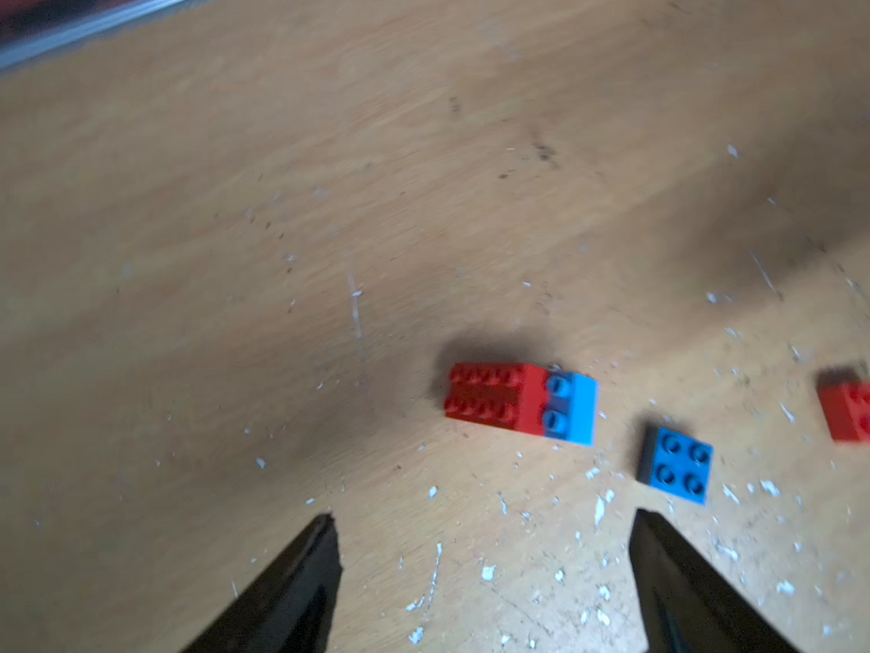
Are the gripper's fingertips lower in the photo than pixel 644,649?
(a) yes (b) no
b
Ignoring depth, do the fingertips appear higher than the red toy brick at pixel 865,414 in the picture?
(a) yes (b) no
b
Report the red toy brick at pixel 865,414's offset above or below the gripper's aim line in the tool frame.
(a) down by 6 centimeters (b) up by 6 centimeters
a
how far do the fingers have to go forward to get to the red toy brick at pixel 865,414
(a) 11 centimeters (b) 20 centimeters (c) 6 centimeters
a
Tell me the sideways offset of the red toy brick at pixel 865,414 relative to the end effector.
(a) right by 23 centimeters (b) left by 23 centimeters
a
